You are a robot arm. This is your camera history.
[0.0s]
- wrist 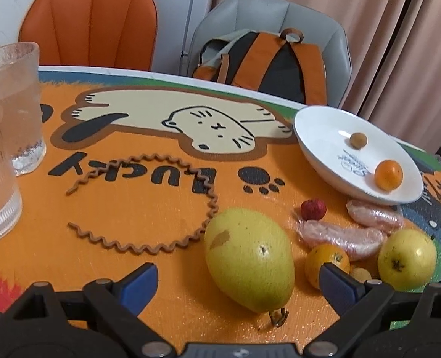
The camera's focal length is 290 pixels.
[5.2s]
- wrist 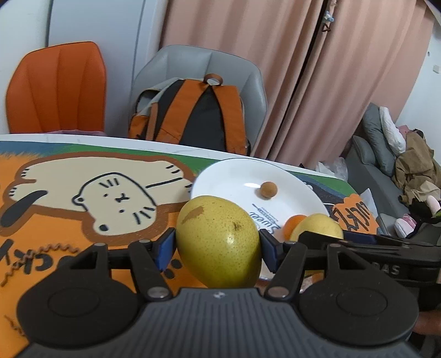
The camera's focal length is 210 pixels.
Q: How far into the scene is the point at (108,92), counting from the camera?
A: It's 78.3 centimetres away.
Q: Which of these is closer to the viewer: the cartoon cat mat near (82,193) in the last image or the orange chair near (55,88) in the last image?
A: Should be the cartoon cat mat.
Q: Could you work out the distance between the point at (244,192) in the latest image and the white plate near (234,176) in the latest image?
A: Looks like 2.8 centimetres.
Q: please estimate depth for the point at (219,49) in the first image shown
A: I'd say 73.1 centimetres.
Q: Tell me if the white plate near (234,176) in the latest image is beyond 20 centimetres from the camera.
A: yes
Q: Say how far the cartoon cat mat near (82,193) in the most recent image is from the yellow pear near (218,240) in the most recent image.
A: About 23.2 centimetres, straight-line.
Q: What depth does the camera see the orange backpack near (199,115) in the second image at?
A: 58.2 centimetres.
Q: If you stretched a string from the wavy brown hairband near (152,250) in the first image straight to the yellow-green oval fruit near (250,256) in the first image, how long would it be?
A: Around 8.8 centimetres, point to point.
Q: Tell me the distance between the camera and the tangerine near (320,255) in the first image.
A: 21.5 centimetres or so.
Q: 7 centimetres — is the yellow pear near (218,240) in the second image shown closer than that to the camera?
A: no
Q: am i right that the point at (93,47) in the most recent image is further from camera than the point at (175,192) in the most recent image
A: yes
